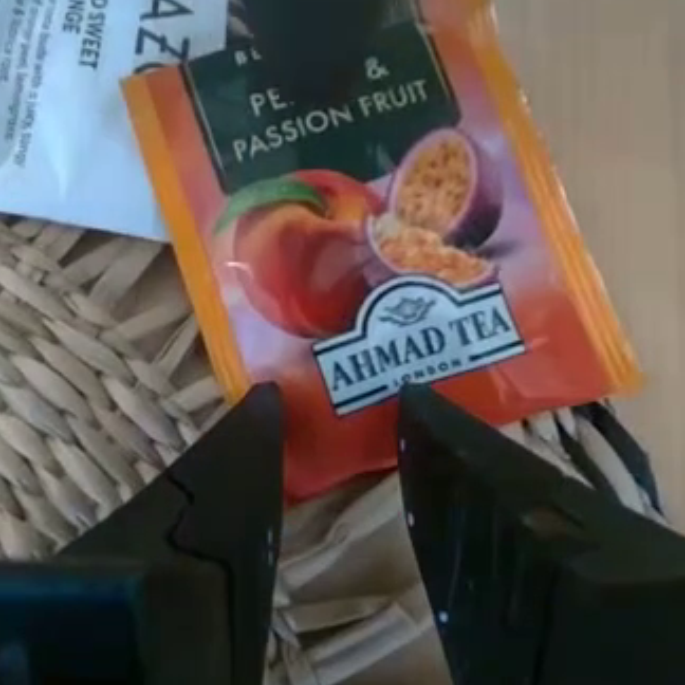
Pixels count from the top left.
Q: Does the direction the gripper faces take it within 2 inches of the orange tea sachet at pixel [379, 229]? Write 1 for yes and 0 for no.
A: 1
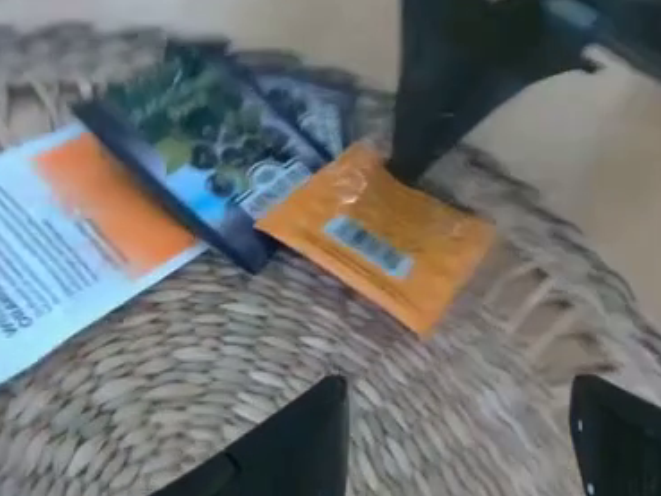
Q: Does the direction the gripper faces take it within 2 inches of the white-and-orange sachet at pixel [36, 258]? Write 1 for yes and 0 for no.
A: 0
